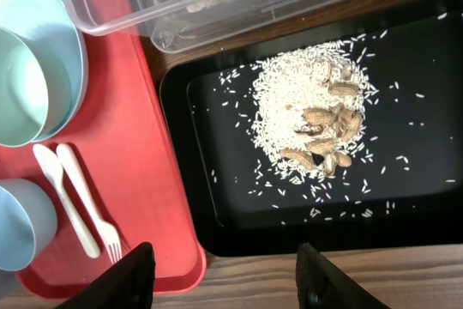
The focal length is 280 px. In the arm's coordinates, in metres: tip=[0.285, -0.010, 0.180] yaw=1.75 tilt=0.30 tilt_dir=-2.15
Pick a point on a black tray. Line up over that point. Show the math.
Black tray: pixel (445, 213)
Spot straight below the gripper: (267, 147)
Gap right in the picture ≈ 0.160 m
Gap up in the picture ≈ -0.052 m
Picture right, in the arm's axes = (cos(yaw), sin(yaw)) = (cos(1.75), sin(1.75)) = (-0.178, 0.984)
Picture up, in the arm's axes = (-sin(yaw), cos(yaw)) = (-0.984, -0.178)
Move = gap right * picture right + gap up * picture up = 0.160 * (-0.178, 0.984) + (-0.052) * (-0.984, -0.178) = (0.023, 0.167) m
Target = tip + move = (0.285, -0.010) + (0.023, 0.167) = (0.308, 0.157) m
Length of the move = sqrt(0.023^2 + 0.167^2) = 0.169 m
Lined up already (within 0.02 m)? 0.169 >= 0.02, so no
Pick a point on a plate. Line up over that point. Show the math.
Plate: pixel (35, 18)
Spot straight below the gripper: (267, 147)
Gap right in the picture ≈ -0.251 m
Gap up in the picture ≈ 0.130 m
Picture right, in the arm's axes = (cos(yaw), sin(yaw)) = (cos(1.75), sin(1.75)) = (-0.178, 0.984)
Picture up, in the arm's axes = (-sin(yaw), cos(yaw)) = (-0.984, -0.178)
Move = gap right * picture right + gap up * picture up = -0.251 * (-0.178, 0.984) + 0.130 * (-0.984, -0.178) = (-0.083, -0.270) m
Target = tip + move = (0.285, -0.010) + (-0.083, -0.270) = (0.202, -0.280) m
Length of the move = sqrt((-0.083)^2 + (-0.270)^2) = 0.282 m
Lined up already (within 0.02 m)? 0.282 >= 0.02, so no
